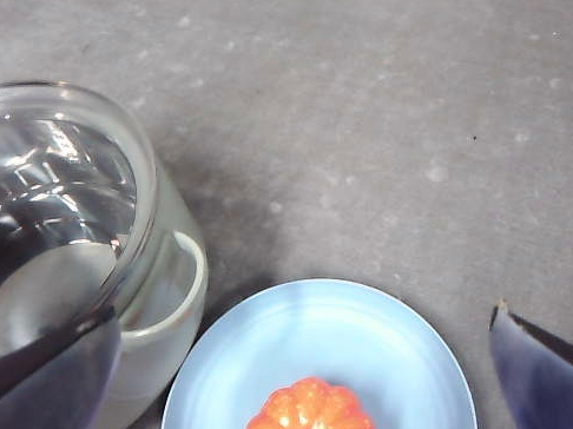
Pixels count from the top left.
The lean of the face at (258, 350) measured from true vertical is 75 degrees.
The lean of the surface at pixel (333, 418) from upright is 85 degrees.
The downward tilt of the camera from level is 54 degrees.
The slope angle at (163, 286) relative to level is 72 degrees.
